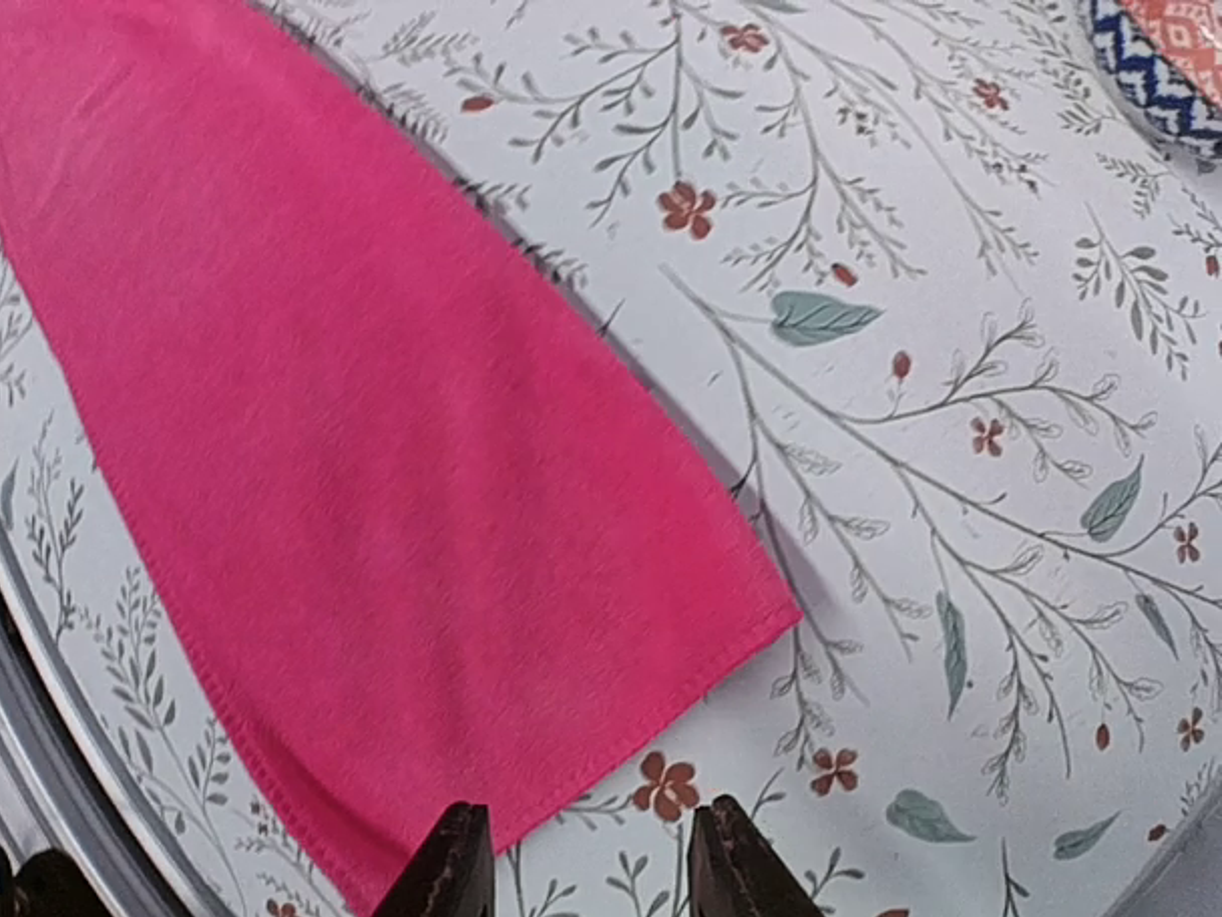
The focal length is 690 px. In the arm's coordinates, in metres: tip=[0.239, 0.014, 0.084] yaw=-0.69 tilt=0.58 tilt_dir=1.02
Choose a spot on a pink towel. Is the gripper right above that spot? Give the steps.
Pink towel: pixel (451, 572)
Spot straight below the gripper: (616, 718)
Offset right in the image ≈ -0.043 m
Offset up in the image ≈ 0.040 m
Image right, in the arm's axes = (cos(yaw), sin(yaw)) = (cos(-0.69), sin(-0.69)) = (0.771, -0.637)
Image up, in the arm's axes = (-sin(yaw), cos(yaw)) = (0.637, 0.771)
Move = offset right × image right + offset up × image up = -0.043 × (0.771, -0.637) + 0.040 × (0.637, 0.771) = (-0.008, 0.058) m
New position = tip + move = (0.239, 0.014) + (-0.008, 0.058) = (0.231, 0.072) m
Length of the move = √((-0.008)² + 0.058²) = 0.059 m
Lined up (within 0.02 m)? 0.059 ≥ 0.02, so no
